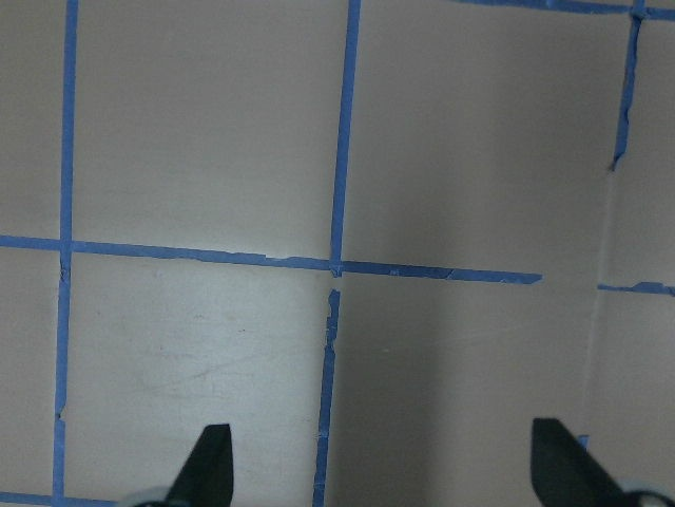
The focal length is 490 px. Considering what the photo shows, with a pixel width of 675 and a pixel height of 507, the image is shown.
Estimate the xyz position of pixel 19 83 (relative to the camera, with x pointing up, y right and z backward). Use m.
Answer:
(0.149, -0.278, -0.422)

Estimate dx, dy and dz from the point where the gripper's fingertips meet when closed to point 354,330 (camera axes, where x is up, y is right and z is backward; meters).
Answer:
(-0.010, 0.001, -0.285)

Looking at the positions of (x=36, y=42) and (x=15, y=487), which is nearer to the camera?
(x=36, y=42)

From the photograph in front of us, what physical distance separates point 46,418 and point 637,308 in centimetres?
55.1

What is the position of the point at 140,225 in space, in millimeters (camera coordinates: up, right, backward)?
(27, -177, -434)

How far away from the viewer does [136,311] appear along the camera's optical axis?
0.441 m

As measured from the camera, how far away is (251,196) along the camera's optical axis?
43.3 cm

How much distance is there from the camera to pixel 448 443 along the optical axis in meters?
0.455

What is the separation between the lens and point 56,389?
1.462 feet

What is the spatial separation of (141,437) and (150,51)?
1.134ft

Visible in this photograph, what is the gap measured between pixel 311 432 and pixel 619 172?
36.4 cm

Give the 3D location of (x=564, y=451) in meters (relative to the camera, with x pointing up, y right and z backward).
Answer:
(-0.050, 0.057, -0.123)

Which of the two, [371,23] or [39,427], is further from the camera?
[39,427]

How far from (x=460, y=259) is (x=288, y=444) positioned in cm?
23.2

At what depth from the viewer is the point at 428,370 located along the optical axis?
449mm

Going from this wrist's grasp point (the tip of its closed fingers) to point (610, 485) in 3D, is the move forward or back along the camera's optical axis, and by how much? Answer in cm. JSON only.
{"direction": "back", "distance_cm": 5.0}

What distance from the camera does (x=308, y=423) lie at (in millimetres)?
452

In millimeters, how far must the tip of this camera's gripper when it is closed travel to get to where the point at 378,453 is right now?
322

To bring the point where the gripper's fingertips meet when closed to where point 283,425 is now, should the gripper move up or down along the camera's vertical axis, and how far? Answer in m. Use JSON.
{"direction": "down", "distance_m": 0.099}

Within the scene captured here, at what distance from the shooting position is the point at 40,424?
0.448m

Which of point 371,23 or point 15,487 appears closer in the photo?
point 371,23

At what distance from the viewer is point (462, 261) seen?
441 millimetres

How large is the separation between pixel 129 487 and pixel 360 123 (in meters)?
0.396

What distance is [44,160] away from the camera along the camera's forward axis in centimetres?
42.8

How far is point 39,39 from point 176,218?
0.191m
